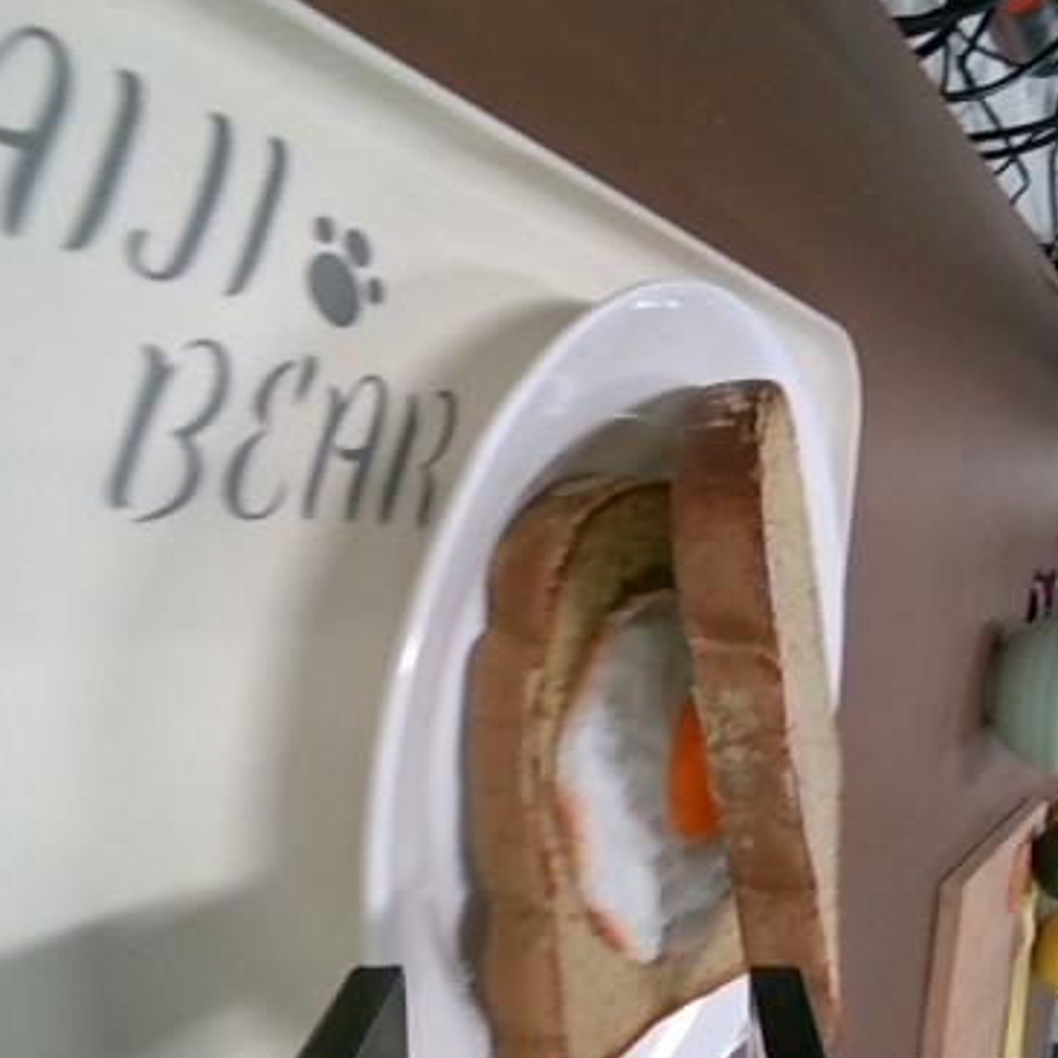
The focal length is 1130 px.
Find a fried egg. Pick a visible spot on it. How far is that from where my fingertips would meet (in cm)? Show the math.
Where the fingertips would meet: pixel (576, 1026), depth ≈ 16.4 cm
Fried egg: pixel (633, 784), depth ≈ 24.5 cm
Ahead = object depth - fingertip depth = 24.5 - 16.4 = 8.1 cm
Right of the fingertips ≈ 0.7 cm
Down from the fingertips ≈ -2.3 cm
Total distance = √(ahead² + right² + down²) = √(8.1² + 0.7² + (-2.3)²) = 8.4 cm
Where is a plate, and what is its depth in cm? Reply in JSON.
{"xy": [601, 398], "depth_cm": 25.1}
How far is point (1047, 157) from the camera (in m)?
0.802
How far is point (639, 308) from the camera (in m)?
0.245
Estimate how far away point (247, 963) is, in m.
0.209
